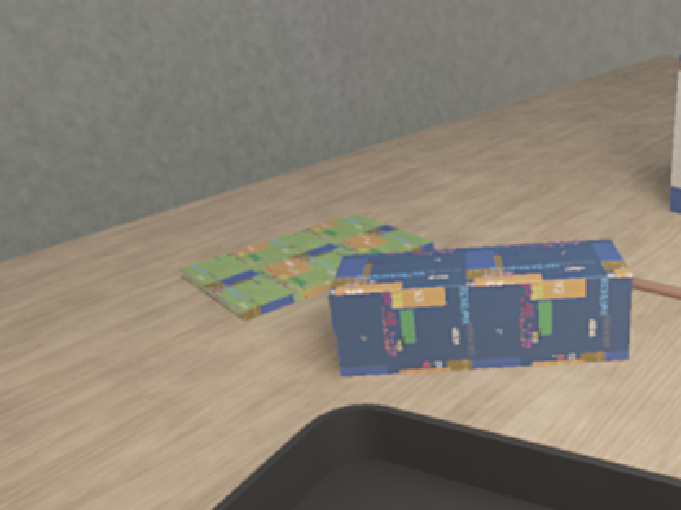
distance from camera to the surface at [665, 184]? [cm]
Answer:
79.7
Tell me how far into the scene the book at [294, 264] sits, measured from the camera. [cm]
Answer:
68.1
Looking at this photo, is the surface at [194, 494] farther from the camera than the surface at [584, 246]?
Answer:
No
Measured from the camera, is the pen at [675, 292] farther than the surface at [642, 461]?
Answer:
Yes
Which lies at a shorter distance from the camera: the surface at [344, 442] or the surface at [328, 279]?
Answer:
surface at [344, 442]
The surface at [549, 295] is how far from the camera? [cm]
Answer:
43.9
